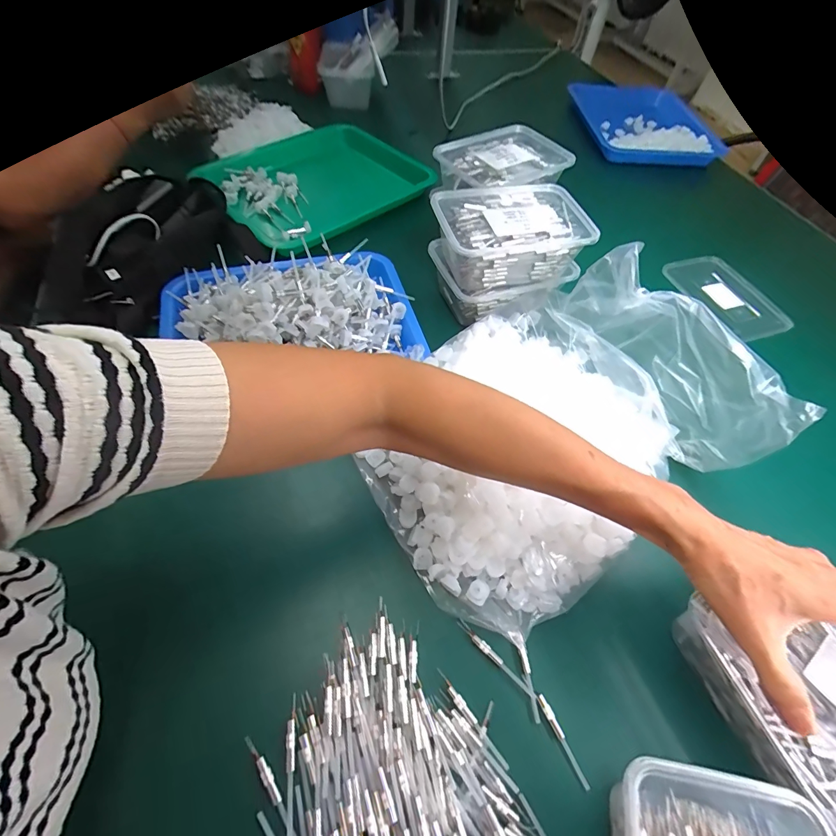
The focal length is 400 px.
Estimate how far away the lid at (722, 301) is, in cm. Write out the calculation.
Edge pixels: (681, 260), (778, 334)
Real size ≈ 18.1 cm
Size in the image = √((778 − 681)² + (334 − 260)²) = 122 px
Depth = focal length × real size ÷ size in the image = 400 × 18.1 ÷ 122 = 59.3 cm
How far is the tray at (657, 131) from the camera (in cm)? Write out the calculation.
Edge pixels: (568, 86), (726, 152)
Real size ≈ 37.6 cm
Size in the image = √((726 − 568)² + (152 − 86)²) = 171 px
Depth = focal length × real size ÷ size in the image = 400 × 37.6 ÷ 171 = 88.0 cm
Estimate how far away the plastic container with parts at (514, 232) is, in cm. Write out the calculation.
Edge pixels: (441, 238), (599, 238)
Real size ≈ 19.1 cm
Size in the image = 599 − 441 = 158 px
Depth = focal length × real size ÷ size in the image = 400 × 19.1 ÷ 158 = 48.4 cm
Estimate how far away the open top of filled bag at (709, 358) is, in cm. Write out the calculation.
Edge pixels: (581, 277), (776, 452)
Real size ≈ 27.3 cm
Size in the image = √((776 − 581)² + (452 − 277)²) = 262 px
Depth = focal length × real size ÷ size in the image = 400 × 27.3 ÷ 262 = 41.7 cm
